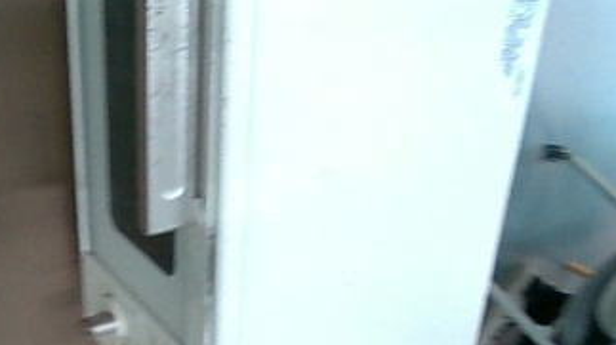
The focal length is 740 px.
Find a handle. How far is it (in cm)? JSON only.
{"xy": [164, 67], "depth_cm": 30.1}
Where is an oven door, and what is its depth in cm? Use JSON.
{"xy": [119, 14], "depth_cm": 38.7}
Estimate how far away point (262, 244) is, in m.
0.349
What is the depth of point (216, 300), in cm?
35.3
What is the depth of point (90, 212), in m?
0.486
